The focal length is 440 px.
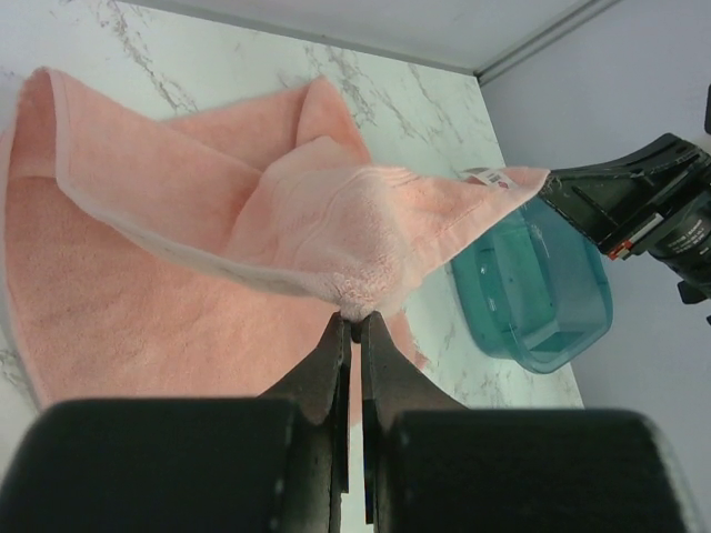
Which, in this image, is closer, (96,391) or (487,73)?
(96,391)

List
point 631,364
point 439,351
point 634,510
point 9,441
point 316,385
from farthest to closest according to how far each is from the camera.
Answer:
point 631,364, point 439,351, point 9,441, point 316,385, point 634,510

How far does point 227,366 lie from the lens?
14.55 inches

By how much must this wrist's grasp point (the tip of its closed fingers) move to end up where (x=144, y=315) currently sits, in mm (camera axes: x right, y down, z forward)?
(-167, 18, 187)

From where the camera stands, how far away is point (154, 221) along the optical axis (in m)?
0.335

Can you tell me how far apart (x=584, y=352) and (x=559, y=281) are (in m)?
0.157

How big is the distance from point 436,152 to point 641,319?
1.545 ft

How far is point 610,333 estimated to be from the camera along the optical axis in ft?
2.601

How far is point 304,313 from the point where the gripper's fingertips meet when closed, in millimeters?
291

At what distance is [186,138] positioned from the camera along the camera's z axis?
0.370 metres

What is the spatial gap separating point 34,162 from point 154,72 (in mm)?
145

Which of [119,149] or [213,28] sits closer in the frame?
[119,149]

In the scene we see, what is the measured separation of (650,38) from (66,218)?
2.678 ft

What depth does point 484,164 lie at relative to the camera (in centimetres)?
74.8

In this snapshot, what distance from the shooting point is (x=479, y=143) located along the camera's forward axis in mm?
753

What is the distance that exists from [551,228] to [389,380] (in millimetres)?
794

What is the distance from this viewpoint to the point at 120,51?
1.222ft

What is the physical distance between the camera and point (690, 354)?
0.716 meters

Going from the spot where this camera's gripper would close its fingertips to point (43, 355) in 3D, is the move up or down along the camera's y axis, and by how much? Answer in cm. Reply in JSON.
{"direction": "down", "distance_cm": 4.0}

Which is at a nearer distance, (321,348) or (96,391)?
(321,348)

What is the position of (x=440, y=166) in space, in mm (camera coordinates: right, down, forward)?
(119, -154, 657)

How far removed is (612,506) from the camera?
0.096 ft

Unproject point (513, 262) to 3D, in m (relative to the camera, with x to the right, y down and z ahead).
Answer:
(0.256, -0.009, 0.733)

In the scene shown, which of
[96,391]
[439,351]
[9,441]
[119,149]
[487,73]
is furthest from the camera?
[487,73]

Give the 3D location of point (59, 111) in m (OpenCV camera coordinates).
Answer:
(-0.203, -0.105, 0.289)

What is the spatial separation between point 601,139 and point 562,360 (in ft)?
1.326

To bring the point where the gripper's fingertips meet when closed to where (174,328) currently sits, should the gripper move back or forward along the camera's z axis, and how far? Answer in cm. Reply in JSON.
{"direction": "forward", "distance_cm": 20.0}
